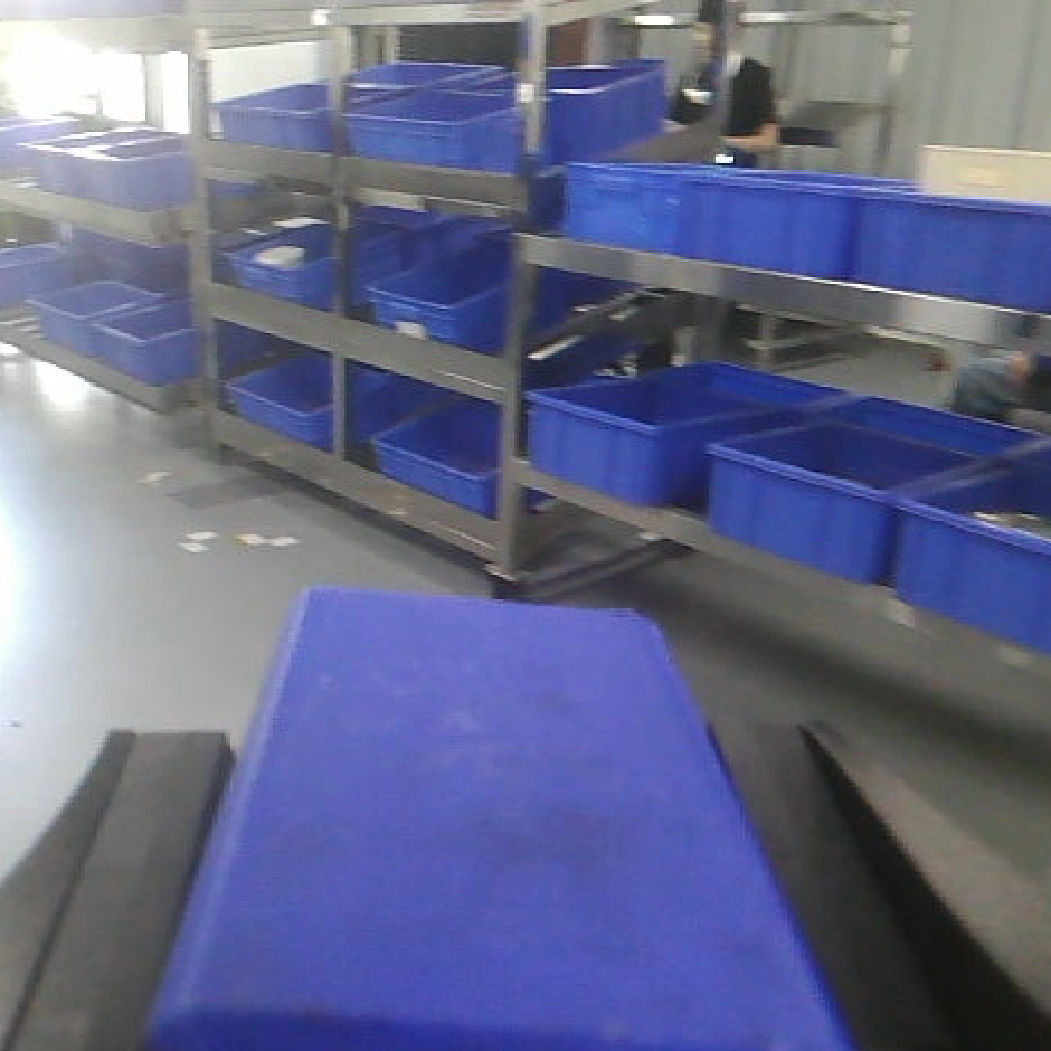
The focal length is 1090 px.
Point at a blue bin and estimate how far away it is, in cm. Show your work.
Position in the image: (951, 247)
Opposite edges: (963, 297), (973, 199)
Span in pixels = √((973 - 963)² + (297 - 199)²) = 99 px
True span ≈ 14.5 cm
Distance from the camera = focal length × true span / span in pixels = 1090 × 14.5 / 99 = 159.6 cm
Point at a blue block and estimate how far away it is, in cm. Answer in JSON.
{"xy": [484, 859], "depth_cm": 8.5}
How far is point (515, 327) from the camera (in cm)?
237.6
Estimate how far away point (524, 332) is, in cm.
236.8
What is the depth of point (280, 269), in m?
3.024
